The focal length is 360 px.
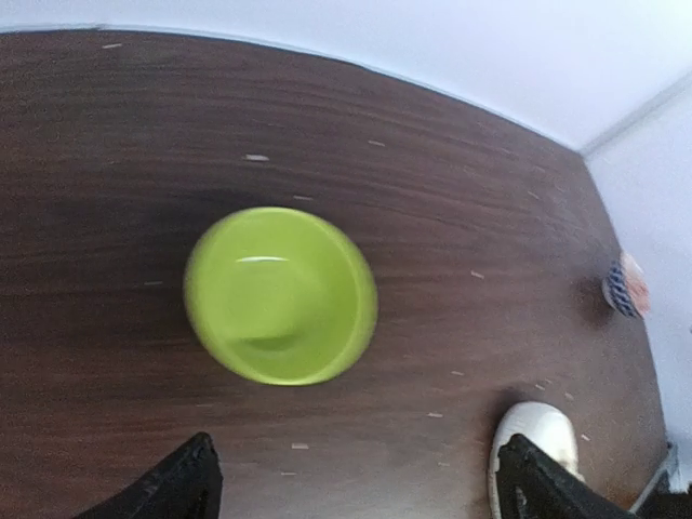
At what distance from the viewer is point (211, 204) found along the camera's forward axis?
0.881 feet

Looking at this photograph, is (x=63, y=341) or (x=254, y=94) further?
(x=254, y=94)

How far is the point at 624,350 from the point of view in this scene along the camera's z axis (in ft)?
1.640

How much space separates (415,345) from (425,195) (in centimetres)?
16.6

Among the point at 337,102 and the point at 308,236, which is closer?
the point at 308,236

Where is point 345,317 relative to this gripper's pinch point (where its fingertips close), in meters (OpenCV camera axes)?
(-0.008, -0.022, 0.147)

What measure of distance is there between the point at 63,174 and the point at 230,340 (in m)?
0.192

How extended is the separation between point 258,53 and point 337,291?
29.6cm

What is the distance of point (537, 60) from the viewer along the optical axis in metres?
0.470

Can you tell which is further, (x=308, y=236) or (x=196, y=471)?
(x=308, y=236)

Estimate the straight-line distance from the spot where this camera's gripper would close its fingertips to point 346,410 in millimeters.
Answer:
175

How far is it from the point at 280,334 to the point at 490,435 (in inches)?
8.87

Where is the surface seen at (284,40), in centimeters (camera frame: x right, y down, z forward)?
(-8.8, -28.6, 38.6)

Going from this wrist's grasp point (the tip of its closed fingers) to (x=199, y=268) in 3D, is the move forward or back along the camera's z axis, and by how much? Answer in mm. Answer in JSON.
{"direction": "forward", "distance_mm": 104}

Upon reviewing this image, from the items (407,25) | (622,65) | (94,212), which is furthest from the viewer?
(622,65)

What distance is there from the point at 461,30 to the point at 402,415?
1.571ft

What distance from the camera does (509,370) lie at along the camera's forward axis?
0.351 metres

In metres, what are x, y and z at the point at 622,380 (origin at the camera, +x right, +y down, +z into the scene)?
(0.437, 0.179, 0.469)

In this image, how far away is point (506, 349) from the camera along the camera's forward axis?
360 mm

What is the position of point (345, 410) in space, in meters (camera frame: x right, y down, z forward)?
(-0.007, 0.104, 0.260)

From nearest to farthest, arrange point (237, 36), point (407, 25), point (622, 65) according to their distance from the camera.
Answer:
point (237, 36) → point (407, 25) → point (622, 65)

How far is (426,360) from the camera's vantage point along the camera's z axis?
1.012ft

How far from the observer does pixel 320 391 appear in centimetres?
25.6

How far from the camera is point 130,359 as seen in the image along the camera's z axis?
203 millimetres

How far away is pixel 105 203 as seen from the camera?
22.7 cm

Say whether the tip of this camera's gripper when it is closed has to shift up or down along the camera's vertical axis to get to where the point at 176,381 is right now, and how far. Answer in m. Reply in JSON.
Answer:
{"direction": "down", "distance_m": 0.020}

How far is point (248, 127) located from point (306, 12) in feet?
0.607
